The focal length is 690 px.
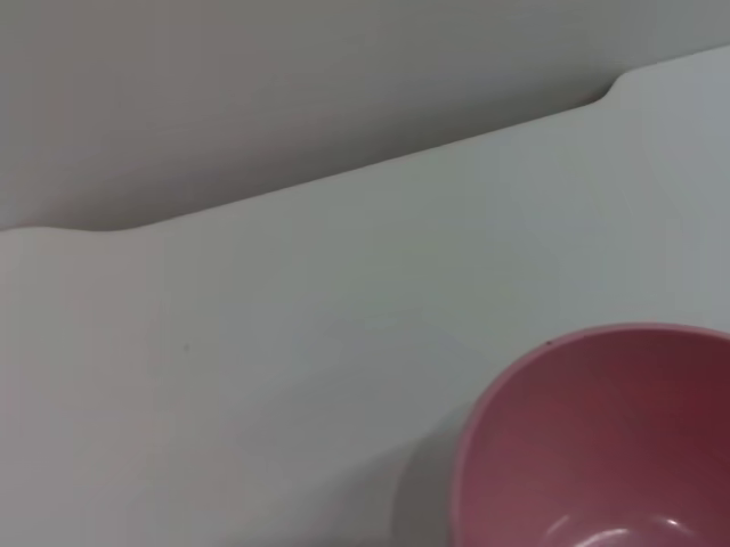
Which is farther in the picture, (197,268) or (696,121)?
(696,121)

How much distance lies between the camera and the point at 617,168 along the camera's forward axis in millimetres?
420

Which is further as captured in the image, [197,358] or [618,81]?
[618,81]

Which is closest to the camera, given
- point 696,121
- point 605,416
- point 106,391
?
point 605,416

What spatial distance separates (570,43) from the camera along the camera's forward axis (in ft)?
1.496

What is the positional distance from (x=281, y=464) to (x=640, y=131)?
1.050ft

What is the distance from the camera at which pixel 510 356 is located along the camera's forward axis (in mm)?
317

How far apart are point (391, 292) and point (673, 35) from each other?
314 mm

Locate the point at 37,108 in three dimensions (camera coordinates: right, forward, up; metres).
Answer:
(-0.148, 0.325, 0.078)

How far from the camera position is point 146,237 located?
0.364m

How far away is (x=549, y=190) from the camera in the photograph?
403mm

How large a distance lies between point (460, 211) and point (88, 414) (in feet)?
0.710

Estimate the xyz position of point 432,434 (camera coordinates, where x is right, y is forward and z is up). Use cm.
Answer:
(3.1, 28.7, -6.5)

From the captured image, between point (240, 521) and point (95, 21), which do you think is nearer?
point (240, 521)

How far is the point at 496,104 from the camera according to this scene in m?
0.463

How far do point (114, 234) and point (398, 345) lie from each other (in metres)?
0.162

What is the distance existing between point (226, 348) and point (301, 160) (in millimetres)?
149

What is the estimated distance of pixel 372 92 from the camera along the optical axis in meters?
0.409

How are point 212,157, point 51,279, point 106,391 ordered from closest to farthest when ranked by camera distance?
point 106,391 → point 51,279 → point 212,157

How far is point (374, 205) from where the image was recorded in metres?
0.389

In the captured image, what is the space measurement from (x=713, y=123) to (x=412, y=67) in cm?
20.7

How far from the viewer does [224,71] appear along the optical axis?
35.6 centimetres

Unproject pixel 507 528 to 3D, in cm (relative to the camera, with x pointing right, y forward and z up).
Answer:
(5.1, 24.0, -8.6)
